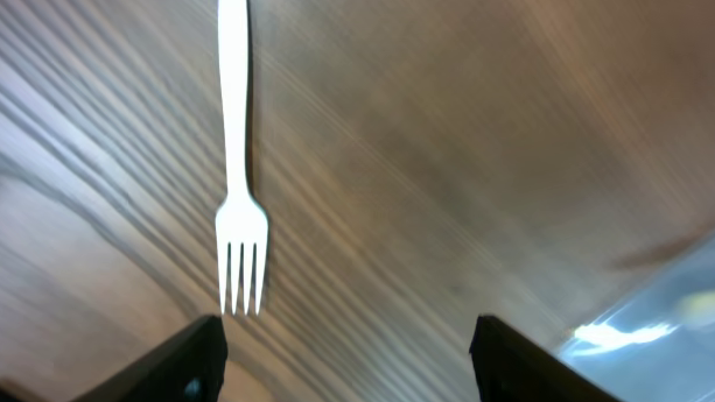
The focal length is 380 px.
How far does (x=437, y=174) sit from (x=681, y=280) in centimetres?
17.1

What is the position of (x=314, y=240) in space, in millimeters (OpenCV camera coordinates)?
(-24, 22, 208)

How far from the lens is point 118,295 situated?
20.9 centimetres

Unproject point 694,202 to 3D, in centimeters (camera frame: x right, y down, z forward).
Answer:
(19.3, 0.1, 21.7)

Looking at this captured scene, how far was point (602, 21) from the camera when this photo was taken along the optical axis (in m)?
0.185

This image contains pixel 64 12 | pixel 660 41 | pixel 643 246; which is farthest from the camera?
pixel 643 246

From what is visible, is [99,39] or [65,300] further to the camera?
[65,300]

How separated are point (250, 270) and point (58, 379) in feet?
0.452

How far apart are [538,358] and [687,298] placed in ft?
0.792

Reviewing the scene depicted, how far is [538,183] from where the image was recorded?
0.679ft

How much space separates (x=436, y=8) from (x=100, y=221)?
7.92 inches

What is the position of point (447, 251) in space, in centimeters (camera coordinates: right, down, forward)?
(5.1, 2.8, 21.5)

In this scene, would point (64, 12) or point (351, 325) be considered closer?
point (64, 12)

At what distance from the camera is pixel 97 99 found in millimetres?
179

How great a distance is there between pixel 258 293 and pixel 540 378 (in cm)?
17.6

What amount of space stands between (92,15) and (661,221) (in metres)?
0.316

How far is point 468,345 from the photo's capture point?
0.235m

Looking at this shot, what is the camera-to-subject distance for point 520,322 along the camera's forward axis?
0.233 metres

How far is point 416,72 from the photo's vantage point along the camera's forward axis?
18.5 centimetres

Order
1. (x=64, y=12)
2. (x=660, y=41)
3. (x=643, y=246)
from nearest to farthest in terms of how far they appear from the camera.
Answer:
1. (x=64, y=12)
2. (x=660, y=41)
3. (x=643, y=246)

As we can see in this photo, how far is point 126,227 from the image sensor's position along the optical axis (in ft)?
0.650

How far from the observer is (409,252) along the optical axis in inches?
8.41

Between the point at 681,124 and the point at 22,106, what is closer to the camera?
the point at 22,106
